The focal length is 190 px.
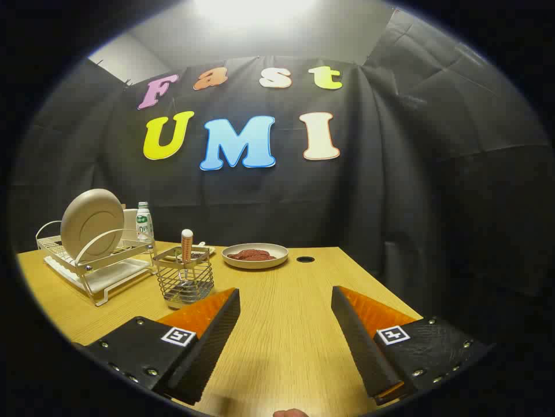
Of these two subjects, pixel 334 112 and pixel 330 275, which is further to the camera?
pixel 334 112

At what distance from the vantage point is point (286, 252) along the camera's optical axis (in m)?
0.541

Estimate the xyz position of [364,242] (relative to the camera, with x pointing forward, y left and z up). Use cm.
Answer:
(75.1, -37.7, -16.7)

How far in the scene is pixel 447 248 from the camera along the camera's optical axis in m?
0.442

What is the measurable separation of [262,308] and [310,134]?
79.7 cm

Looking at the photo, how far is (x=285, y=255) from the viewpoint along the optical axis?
502mm

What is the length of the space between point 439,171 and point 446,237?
26.6 centimetres

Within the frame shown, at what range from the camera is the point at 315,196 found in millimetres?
780

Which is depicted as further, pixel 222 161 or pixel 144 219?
pixel 222 161

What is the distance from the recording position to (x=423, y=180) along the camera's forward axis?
1.796 feet

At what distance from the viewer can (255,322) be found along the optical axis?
0.210 metres

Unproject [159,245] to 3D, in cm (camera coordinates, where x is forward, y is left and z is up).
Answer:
(64.1, 47.5, -16.4)

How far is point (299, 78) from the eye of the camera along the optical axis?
82.8 cm

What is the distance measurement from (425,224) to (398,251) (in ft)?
0.587

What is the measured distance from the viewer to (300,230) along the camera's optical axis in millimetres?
775

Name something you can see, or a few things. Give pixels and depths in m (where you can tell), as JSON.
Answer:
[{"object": "bare wooden table", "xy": [284, 347], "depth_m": 0.153}, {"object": "plate", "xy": [92, 223]}, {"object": "wire basket", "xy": [184, 282]}, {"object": "dish rack", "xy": [99, 266]}, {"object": "shallow dish", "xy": [255, 255], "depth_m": 0.519}, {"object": "small bottle", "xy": [144, 223], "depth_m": 0.517}]

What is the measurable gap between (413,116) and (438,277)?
28.69 inches

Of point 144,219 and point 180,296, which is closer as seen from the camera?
point 180,296
